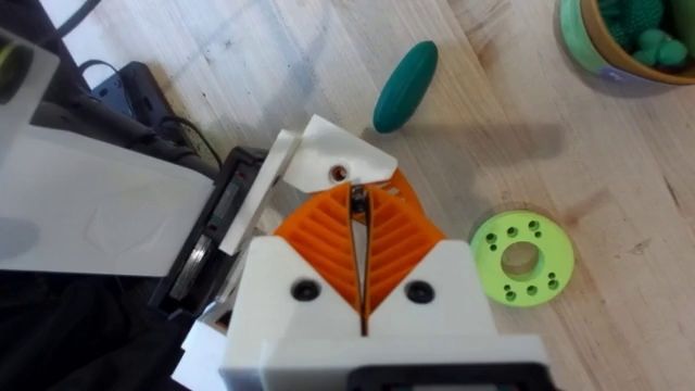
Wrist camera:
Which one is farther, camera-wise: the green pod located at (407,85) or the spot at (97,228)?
The green pod located at (407,85).
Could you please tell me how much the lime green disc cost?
Sorry, the photo can't show its price.
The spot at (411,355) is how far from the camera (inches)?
3.7 inches.
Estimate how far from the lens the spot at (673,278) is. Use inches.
14.0 inches.
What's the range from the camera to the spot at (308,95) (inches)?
15.4 inches.
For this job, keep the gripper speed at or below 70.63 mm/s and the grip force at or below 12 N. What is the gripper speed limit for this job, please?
70.63 mm/s
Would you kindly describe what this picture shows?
A white gripper with orange ribbed fingers is above a light wooden surface with a dark green elongated object, a lime green disc with holes, and a container of green items at the top right.
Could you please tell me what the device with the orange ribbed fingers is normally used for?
It is a gripper, normally used for grasping and holding objects.
